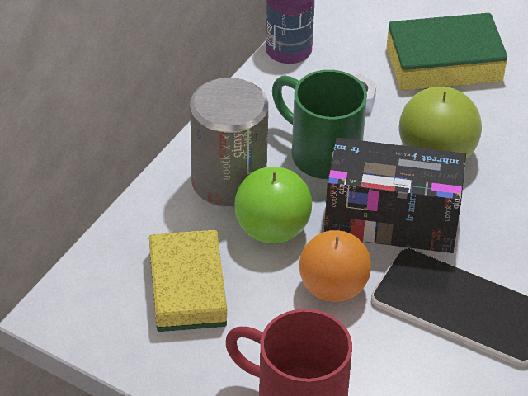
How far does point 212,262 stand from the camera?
1510 millimetres

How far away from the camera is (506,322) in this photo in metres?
1.490

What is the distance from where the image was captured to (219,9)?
7.140 ft

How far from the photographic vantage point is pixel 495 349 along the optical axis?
1469 millimetres

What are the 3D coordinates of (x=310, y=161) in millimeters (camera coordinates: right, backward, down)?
(46, -1612, -36)

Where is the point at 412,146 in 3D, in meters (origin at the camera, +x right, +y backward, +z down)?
(0.146, -1.603, -0.050)

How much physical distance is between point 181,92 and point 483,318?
0.791 metres

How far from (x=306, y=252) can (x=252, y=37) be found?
0.868m

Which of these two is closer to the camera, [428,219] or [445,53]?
[428,219]

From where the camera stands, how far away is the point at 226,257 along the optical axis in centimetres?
155.0

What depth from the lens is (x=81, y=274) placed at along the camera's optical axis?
5.027ft

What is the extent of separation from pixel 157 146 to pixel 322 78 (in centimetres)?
60.0

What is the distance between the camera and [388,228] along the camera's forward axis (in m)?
1.546

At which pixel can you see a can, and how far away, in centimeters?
(227,137), 152.1 centimeters

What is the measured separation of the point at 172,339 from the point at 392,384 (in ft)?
0.665

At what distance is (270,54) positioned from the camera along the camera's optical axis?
174.5 cm

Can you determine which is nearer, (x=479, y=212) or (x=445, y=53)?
(x=479, y=212)

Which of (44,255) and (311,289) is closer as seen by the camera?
(311,289)
